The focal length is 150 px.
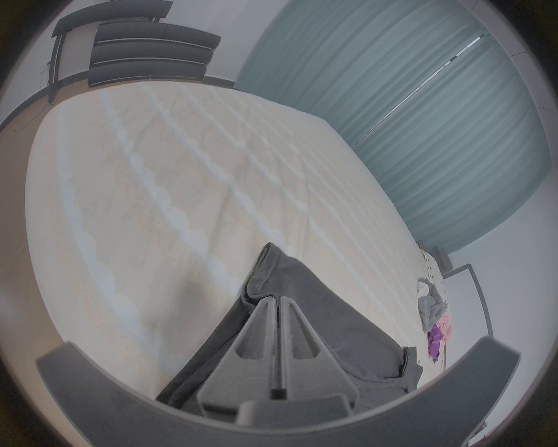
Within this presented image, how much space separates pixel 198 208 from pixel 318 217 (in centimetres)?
18.8

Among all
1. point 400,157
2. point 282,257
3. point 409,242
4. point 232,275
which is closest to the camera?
point 232,275

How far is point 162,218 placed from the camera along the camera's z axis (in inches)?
4.37

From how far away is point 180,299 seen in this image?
94 millimetres

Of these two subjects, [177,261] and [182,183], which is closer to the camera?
[177,261]

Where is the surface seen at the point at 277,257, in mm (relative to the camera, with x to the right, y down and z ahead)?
(-1, 35, 153)

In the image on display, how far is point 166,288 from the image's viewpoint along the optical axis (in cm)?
9.1

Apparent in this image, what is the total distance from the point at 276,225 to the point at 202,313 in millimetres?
126

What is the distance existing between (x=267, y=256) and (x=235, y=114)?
1.003 feet

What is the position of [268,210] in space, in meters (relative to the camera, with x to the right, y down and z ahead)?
(-0.012, -0.017, 0.194)

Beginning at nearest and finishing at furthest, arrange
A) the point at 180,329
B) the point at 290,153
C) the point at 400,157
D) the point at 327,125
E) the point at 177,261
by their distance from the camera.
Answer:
the point at 180,329 → the point at 177,261 → the point at 290,153 → the point at 327,125 → the point at 400,157

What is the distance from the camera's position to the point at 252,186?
0.196m

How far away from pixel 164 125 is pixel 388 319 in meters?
0.534

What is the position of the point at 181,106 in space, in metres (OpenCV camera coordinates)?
(-0.167, -0.204, 0.191)

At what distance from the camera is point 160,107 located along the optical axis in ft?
0.532

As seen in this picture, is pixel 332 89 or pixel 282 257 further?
pixel 332 89

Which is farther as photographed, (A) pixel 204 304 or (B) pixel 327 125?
(B) pixel 327 125

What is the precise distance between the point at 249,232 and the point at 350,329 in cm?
17.8

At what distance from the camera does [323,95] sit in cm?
118.2

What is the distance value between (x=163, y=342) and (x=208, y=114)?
1.059 feet

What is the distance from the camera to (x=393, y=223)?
664 mm

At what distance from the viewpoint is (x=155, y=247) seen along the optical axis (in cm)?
9.8

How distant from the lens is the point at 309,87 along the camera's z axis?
120.1 cm
